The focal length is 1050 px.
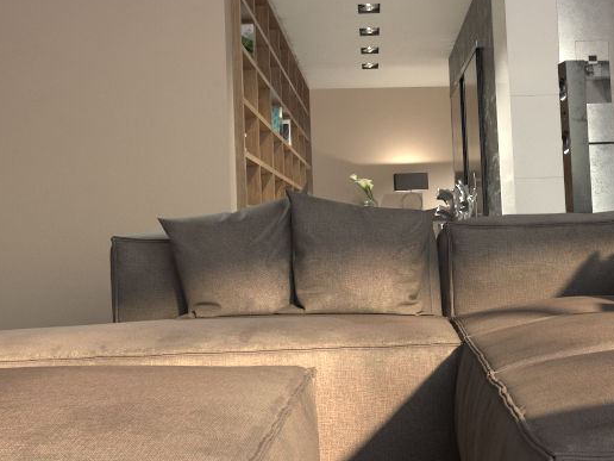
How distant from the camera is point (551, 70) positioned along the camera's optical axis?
6.35m

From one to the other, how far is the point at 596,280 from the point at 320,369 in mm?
1069

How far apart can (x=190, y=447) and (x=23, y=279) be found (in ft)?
15.5

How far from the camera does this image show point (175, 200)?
5.75m

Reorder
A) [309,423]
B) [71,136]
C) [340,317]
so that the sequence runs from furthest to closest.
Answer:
[71,136]
[340,317]
[309,423]

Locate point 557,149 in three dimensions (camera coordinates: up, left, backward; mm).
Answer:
(497, -1544, -6351)

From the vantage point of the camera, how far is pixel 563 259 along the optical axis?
10.6 feet

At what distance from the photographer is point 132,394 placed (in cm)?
158

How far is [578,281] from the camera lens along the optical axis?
3.20 m

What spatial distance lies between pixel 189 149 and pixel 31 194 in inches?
35.3

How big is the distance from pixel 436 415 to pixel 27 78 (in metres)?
3.96

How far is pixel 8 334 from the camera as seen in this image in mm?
2959

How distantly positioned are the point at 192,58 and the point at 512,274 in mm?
3012

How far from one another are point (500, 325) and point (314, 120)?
34.2 ft

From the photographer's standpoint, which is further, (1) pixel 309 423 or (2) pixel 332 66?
(2) pixel 332 66

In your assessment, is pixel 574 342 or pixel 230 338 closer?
pixel 574 342

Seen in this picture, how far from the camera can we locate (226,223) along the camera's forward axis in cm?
321

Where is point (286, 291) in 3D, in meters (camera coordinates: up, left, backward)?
(-0.18, 0.06, -3.14)

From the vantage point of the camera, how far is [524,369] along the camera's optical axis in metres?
1.84

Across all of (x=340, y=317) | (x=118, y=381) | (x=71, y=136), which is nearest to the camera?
(x=118, y=381)

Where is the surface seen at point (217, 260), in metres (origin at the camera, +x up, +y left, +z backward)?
(-0.09, 0.27, -3.16)

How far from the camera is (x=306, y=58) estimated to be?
10753 millimetres
